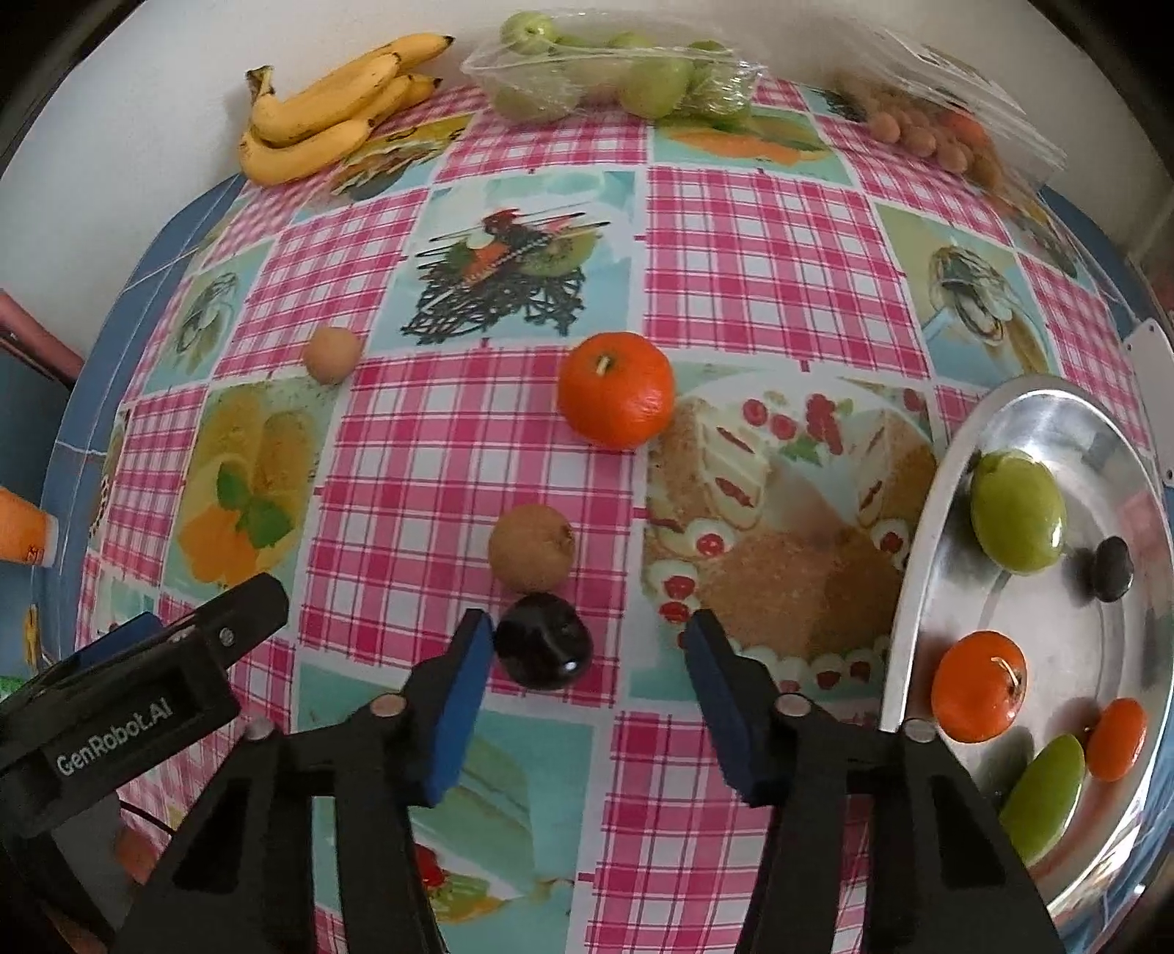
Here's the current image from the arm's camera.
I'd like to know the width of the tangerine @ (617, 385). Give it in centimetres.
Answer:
3.5 cm.
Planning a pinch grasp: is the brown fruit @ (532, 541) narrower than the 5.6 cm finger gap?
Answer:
Yes.
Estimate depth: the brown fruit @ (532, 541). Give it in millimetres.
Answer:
125 mm.
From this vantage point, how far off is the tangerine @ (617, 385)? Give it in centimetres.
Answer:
12.6 cm.
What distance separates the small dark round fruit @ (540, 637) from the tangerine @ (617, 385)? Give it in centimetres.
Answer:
7.4 cm.
